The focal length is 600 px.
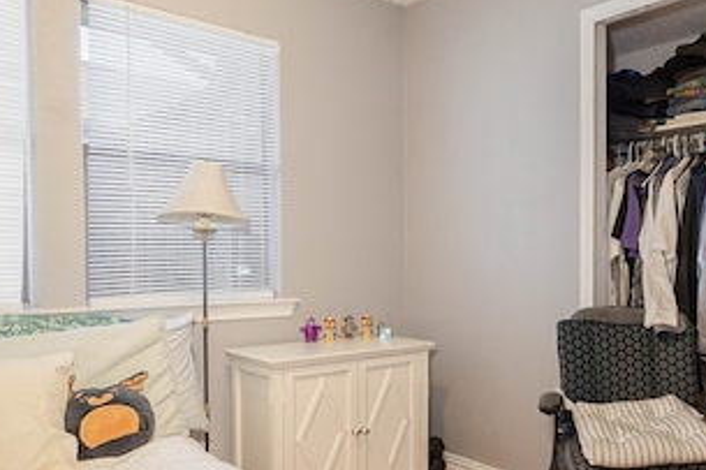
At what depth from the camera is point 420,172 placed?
3499mm

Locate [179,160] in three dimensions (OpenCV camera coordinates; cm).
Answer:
(-74, -32, 302)

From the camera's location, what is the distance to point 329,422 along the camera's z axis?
275 cm

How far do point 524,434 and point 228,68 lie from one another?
2.28 meters

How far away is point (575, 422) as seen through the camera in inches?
81.4

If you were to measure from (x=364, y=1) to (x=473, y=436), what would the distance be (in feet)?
8.10

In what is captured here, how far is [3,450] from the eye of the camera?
5.85ft

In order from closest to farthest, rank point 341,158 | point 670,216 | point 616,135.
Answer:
point 670,216, point 616,135, point 341,158

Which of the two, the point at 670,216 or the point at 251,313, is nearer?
the point at 670,216

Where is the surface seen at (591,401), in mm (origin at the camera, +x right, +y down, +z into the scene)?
(1003, 701, 2319)

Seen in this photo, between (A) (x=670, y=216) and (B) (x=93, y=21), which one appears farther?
(B) (x=93, y=21)

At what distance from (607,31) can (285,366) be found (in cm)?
212

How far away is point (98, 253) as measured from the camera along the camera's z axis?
2.81 metres

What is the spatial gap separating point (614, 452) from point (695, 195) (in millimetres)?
1186

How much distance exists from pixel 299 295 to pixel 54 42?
1.46 metres

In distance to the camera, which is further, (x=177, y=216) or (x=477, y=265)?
(x=477, y=265)

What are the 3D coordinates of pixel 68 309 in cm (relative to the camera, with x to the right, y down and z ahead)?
(-109, 31, 269)

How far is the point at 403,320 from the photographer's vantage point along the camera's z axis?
3.55m

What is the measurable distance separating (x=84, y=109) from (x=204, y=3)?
0.74 metres

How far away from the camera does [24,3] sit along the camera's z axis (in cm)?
272

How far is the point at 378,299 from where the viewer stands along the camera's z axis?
3464mm

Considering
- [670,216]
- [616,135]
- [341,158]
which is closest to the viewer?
[670,216]

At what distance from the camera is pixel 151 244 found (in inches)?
116
